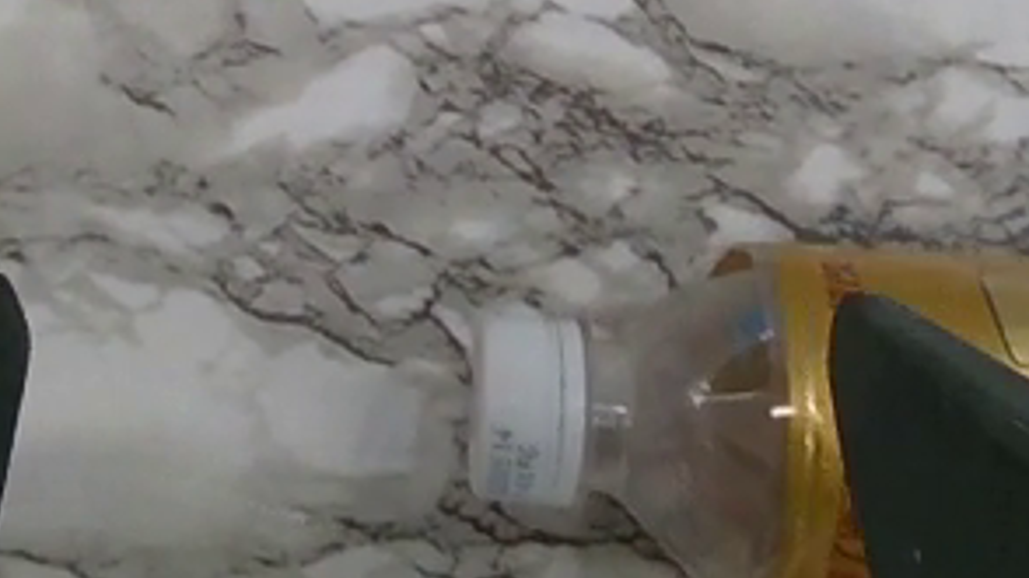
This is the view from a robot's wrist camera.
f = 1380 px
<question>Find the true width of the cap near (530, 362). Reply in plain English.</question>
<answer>The physical width of the cap near (530, 362) comes out to 1.8 centimeters.</answer>
